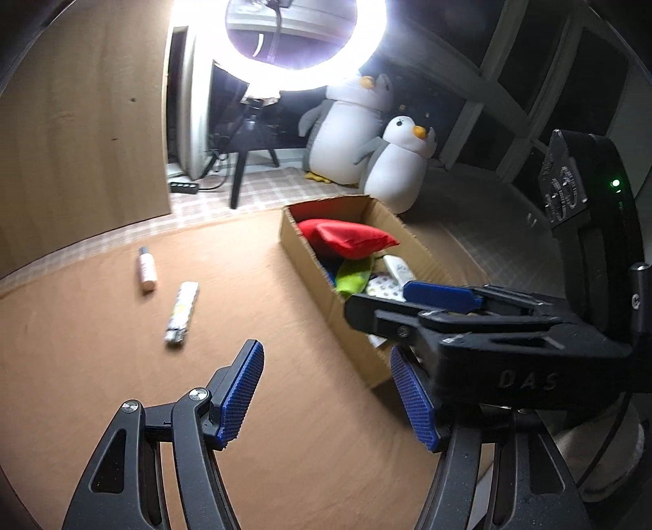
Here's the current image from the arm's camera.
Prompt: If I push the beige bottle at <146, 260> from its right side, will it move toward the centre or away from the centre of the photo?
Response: away from the centre

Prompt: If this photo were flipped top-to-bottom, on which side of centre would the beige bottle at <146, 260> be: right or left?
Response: left

